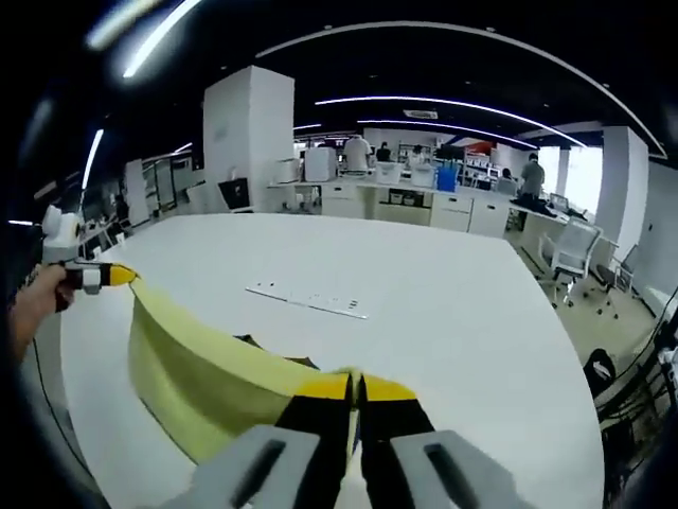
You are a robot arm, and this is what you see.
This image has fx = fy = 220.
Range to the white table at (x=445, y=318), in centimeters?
39.2 centimeters from the camera.
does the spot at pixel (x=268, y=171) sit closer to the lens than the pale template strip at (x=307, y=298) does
no
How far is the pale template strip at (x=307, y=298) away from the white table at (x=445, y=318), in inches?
Around 11.0 inches.
